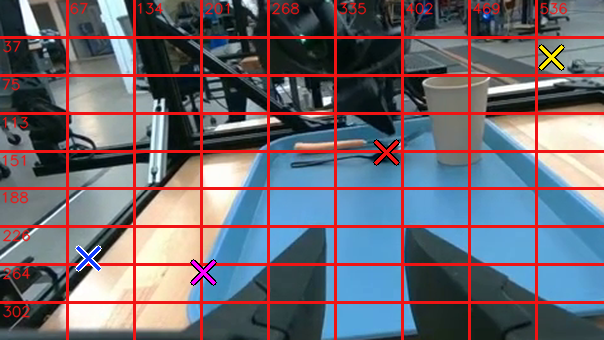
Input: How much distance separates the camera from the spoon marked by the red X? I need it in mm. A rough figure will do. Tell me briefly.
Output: Somewhere near 566 mm.
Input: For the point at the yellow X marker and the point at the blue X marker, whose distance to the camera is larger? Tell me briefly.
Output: The point at the yellow X marker.
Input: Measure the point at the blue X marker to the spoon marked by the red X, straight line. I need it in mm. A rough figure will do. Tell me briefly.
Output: Straight line: 382 mm.
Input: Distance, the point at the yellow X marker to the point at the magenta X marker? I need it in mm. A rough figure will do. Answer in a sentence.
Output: The distance is about 3970 mm.
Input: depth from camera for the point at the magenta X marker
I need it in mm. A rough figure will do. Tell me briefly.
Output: 358 mm, roughly.
